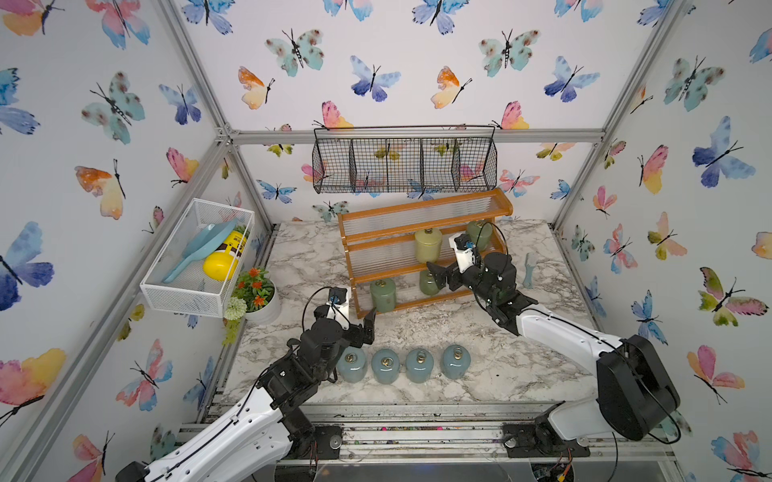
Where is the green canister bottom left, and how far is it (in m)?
(384, 290), 0.922 m
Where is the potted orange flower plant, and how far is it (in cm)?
(255, 297), 86.8 cm
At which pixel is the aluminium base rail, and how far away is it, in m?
(412, 431), 0.777 m
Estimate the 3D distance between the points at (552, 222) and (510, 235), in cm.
21.4
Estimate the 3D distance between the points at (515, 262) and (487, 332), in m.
0.319
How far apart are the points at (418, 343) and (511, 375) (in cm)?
27.9
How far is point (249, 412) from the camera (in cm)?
49.2
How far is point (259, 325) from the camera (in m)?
0.957
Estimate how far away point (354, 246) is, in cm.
94.5
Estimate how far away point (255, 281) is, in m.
0.862
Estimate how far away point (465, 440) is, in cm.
76.8
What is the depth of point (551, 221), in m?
1.265
